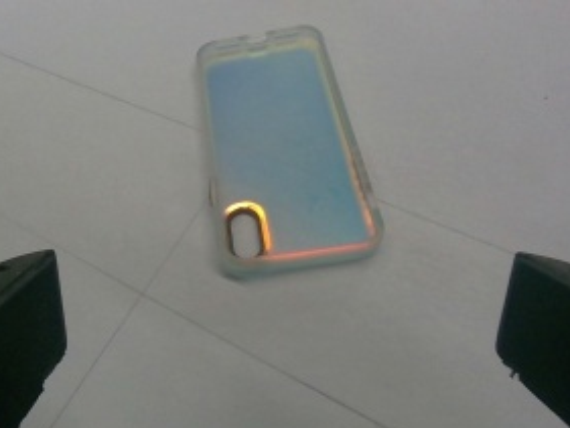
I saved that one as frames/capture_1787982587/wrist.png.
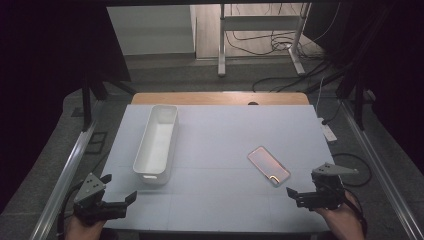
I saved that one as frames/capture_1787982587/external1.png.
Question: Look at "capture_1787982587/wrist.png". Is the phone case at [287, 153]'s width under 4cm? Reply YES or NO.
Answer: NO

